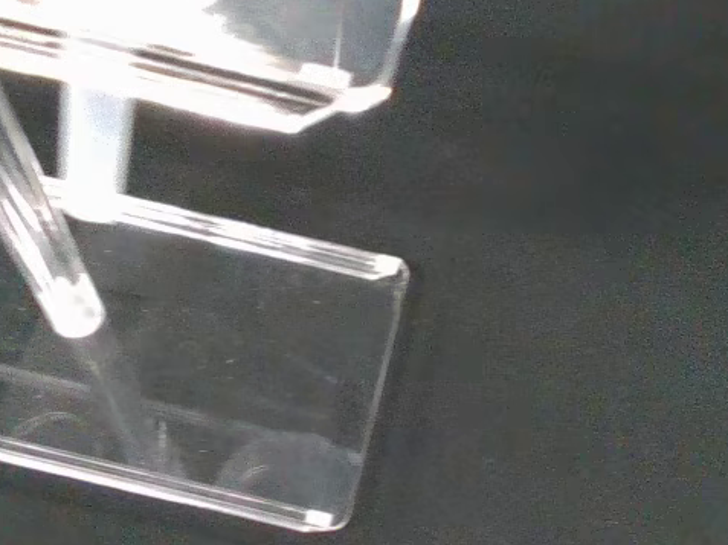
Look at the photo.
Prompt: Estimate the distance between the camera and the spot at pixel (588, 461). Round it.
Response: About 29 cm

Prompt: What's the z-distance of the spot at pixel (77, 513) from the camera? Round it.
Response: About 28 cm

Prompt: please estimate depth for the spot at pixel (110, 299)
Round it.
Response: About 31 cm

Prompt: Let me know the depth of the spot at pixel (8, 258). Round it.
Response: About 32 cm

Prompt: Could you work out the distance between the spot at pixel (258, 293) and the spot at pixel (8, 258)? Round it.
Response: About 8 cm

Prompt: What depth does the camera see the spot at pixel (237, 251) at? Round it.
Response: About 32 cm

